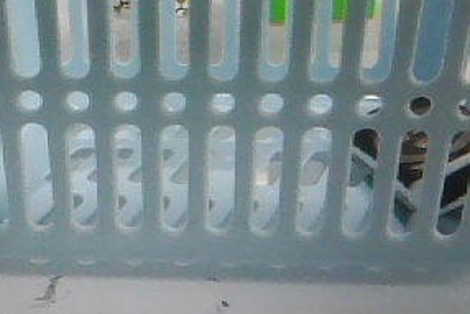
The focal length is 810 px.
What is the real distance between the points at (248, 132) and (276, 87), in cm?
2.2
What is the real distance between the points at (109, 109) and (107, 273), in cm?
8.9
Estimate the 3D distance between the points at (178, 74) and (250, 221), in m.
0.075
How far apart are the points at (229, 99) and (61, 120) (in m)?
0.068
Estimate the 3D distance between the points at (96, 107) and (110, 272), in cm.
8.9
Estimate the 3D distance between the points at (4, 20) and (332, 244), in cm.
16.6
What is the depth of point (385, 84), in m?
0.309
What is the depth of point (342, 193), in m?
0.332
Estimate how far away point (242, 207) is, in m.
0.339
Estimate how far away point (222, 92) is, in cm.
31.4
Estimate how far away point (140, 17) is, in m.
0.302
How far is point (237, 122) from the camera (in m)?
0.320
